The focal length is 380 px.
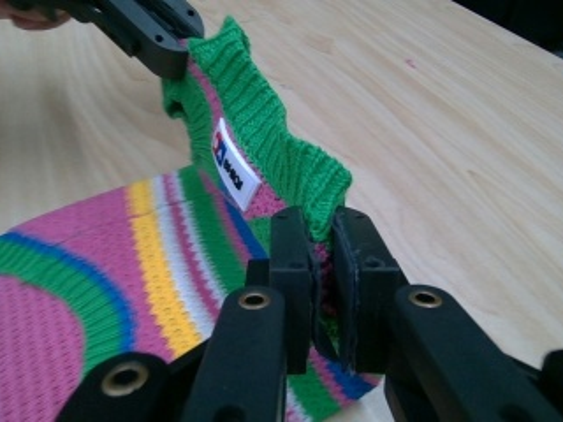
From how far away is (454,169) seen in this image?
9.95 inches

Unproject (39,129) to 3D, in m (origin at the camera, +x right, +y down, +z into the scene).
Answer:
(-0.177, -0.060, 0.281)

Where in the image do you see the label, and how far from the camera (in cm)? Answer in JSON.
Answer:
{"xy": [233, 166], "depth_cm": 14.0}

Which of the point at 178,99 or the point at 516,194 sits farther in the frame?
the point at 516,194

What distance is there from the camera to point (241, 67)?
148 millimetres

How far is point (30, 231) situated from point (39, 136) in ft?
0.30

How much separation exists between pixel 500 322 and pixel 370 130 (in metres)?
0.15

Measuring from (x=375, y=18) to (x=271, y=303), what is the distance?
405 millimetres

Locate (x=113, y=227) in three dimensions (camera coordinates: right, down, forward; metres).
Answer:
(-0.095, 0.009, 0.217)

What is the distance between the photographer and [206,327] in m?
0.18

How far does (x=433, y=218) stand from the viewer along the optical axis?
227 millimetres

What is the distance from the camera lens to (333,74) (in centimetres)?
32.6

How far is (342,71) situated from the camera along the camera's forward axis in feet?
1.08

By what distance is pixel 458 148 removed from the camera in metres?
0.27

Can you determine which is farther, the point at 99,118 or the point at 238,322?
the point at 99,118

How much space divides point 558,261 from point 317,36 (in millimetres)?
282

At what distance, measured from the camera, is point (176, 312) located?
0.18 meters

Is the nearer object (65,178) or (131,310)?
(131,310)
